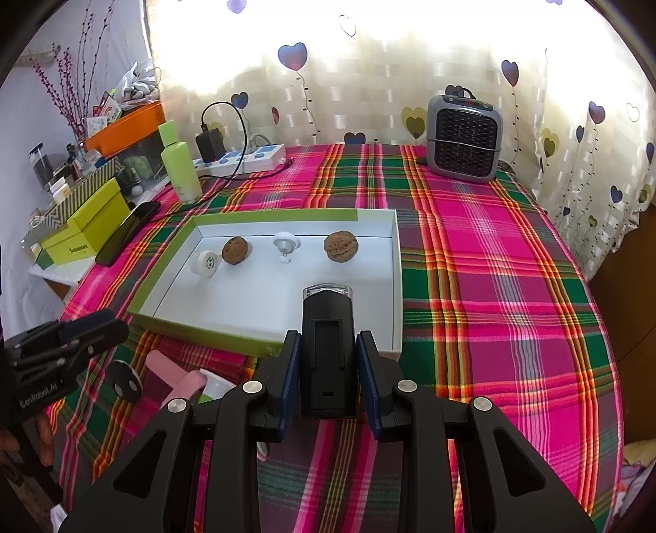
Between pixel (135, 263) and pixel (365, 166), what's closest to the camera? Pixel (135, 263).
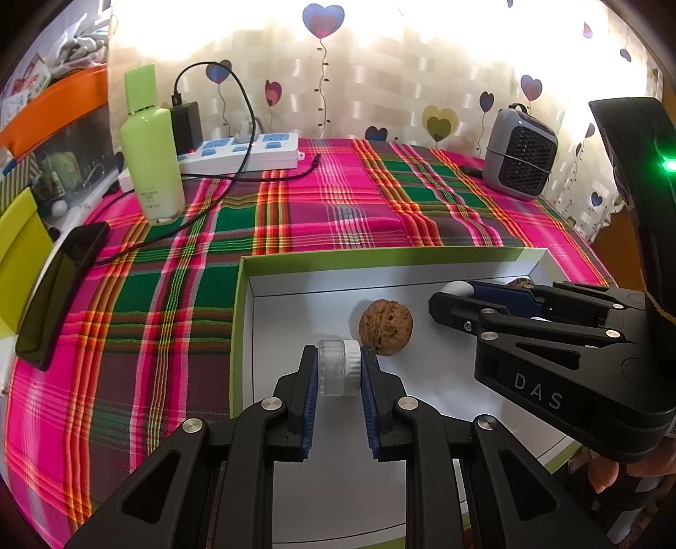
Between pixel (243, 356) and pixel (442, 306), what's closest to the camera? Pixel (243, 356).
